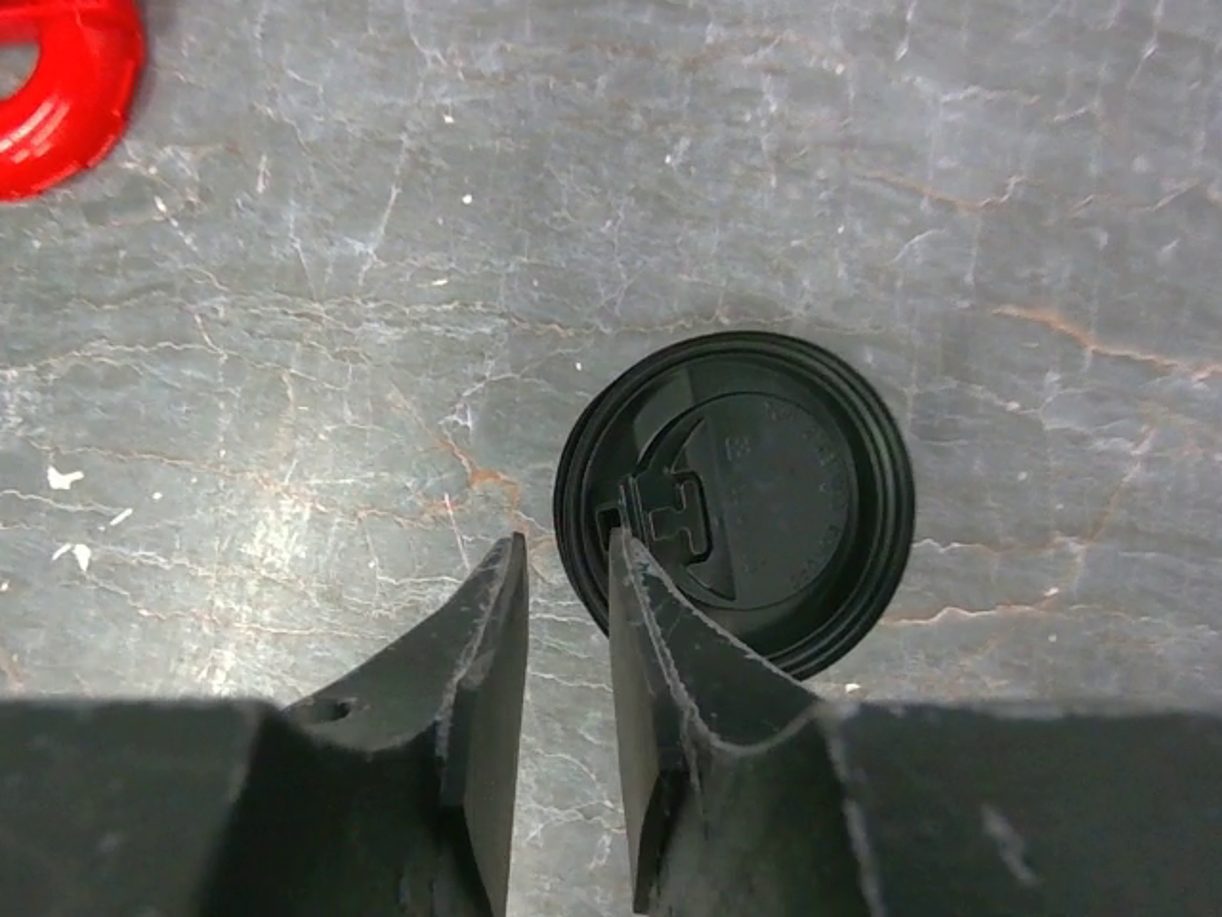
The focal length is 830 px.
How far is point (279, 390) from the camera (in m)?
0.259
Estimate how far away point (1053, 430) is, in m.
0.257
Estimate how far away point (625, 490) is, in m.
0.215
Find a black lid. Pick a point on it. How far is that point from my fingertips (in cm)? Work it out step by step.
Where the fingertips would meet: at (567, 554), depth ≈ 15.0 cm
Black lid: at (734, 453), depth ≈ 21.8 cm
Ahead = object depth - fingertip depth = 21.8 - 15.0 = 6.8 cm
Right of the fingertips ≈ 4.3 cm
Down from the fingertips ≈ -1.9 cm
Total distance = √(ahead² + right² + down²) = √(6.8² + 4.3² + (-1.9)²) = 8.3 cm
